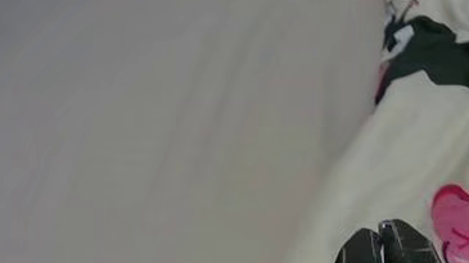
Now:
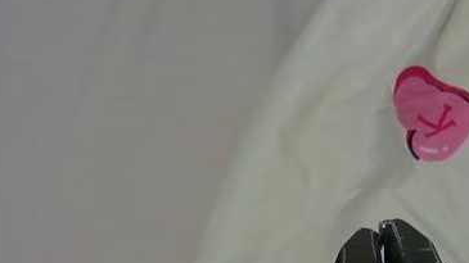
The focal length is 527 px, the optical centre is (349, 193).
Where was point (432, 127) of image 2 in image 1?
[464, 239]
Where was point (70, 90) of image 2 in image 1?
[134, 186]
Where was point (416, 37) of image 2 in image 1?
[451, 157]
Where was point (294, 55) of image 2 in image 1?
[342, 170]
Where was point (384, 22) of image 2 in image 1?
[422, 142]
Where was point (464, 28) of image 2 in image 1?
out of view
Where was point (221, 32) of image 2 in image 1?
[272, 139]
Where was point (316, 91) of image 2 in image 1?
[361, 204]
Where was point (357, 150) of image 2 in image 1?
hidden
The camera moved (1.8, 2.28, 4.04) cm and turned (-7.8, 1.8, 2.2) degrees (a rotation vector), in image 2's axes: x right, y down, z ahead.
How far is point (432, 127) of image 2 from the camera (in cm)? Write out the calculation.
Same point in image 1: (464, 239)
Lens distortion: small
With the camera's turn undone = (464, 239) rotated by (7.8, -1.8, -2.2) degrees = (447, 163)
Shift in y = 163 − 127 = 36 px
Pixels from centre = 163 − 193 = -30 px
Depth = (focal length × move down − pixels from centre × move ahead) / shift = (527 × 2.28 − (-30) × 4.04) / 36 = (1201.56 − (-121.2)) / 36 = 1322.76 / 36 = 36.7 cm
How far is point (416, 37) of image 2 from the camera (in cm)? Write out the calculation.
Same point in image 1: (451, 157)
Lens distortion: small
With the camera's turn undone = (451, 157) rotated by (7.8, -1.8, -2.2) degrees = (433, 81)
Shift in y = 81 − 37 = 44 px
Pixels from centre = 81 − 193 = -112 px
Depth = (focal length × move down − pixels from centre × move ahead) / shift = (527 × 2.28 − (-112) × 4.04) / 44 = (1201.56 − (-452.48)) / 44 = 1654.04 / 44 = 37.6 cm
